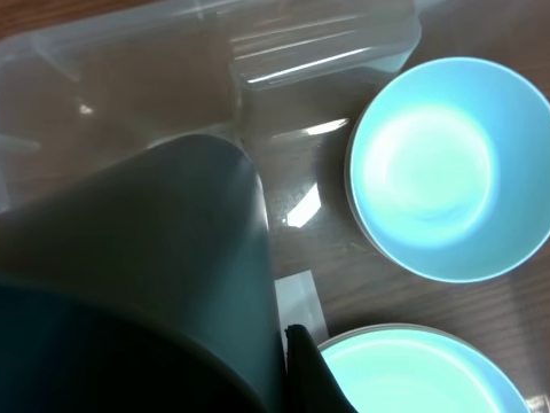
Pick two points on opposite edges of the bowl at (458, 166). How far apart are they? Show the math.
Actual size ≈ 12.9 cm
Edge pixels: (402, 265), (517, 73)
Apparent size = √((517 − 402)² + (265 − 73)²) = 224 px
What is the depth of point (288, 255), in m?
0.265
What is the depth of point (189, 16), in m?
0.263
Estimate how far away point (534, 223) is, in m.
0.216
